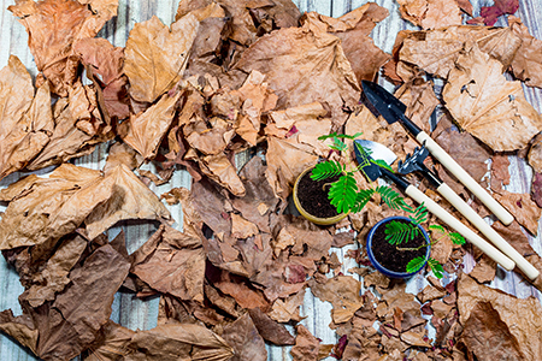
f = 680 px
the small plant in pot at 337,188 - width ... 0.099 m
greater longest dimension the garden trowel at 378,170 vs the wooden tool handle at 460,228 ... the garden trowel
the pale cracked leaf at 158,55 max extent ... 0.102 m
